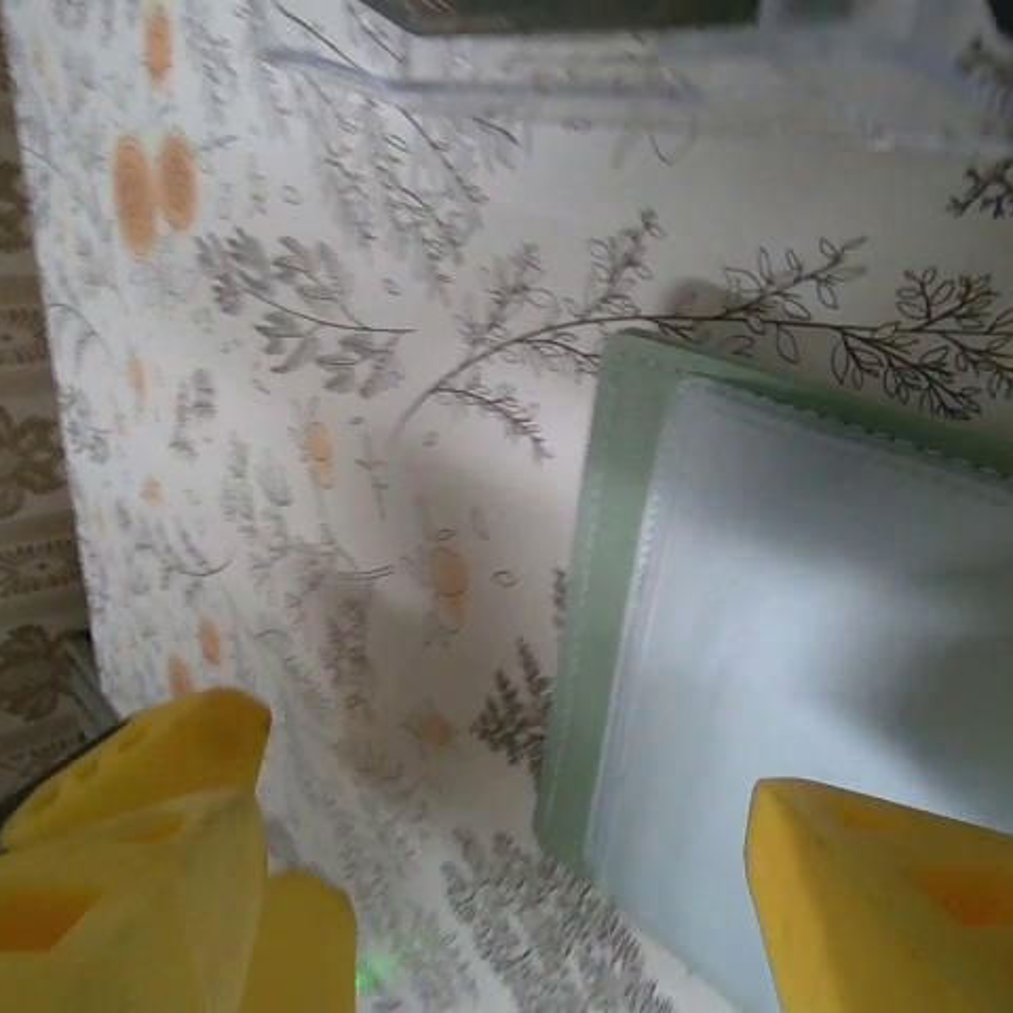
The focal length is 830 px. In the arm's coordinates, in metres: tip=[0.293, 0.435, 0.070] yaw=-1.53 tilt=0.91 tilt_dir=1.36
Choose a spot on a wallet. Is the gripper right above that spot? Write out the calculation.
Wallet: at (853, 591)
Spot straight below the gripper: (754, 693)
Gap right in the image ≈ 0.014 m
Gap up in the image ≈ 0.019 m
Image right, in the arm's axes = (cos(yaw), sin(yaw)) = (cos(-1.53), sin(-1.53)) = (0.041, -0.999)
Image up, in the arm's axes = (-sin(yaw), cos(yaw)) = (0.999, 0.041)
Move = gap right × image right + gap up × image up = 0.014 × (0.041, -0.999) + 0.019 × (0.999, 0.041) = (0.020, -0.013) m
Target = tip + move = (0.293, 0.435) + (0.020, -0.013) = (0.313, 0.422) m
Distance to move = √(0.020² + (-0.013)²) = 0.024 m
Lined up (within 0.02 m)? 0.024 ≥ 0.02, so no
